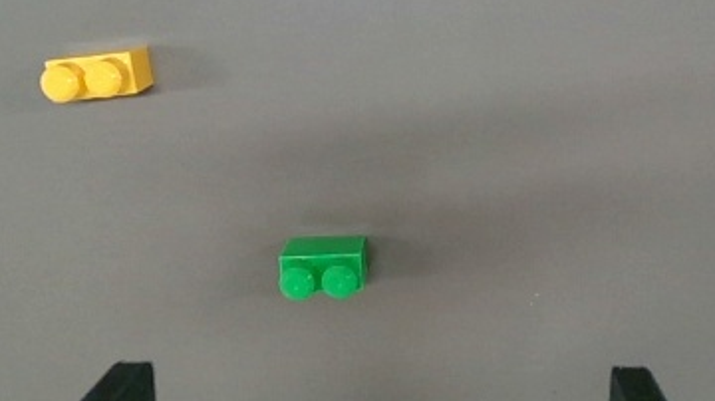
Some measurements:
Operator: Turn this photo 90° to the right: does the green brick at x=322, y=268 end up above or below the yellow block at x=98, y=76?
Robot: below
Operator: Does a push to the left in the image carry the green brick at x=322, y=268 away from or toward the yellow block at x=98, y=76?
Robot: toward
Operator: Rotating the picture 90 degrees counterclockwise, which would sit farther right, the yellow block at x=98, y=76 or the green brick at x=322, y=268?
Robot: the green brick
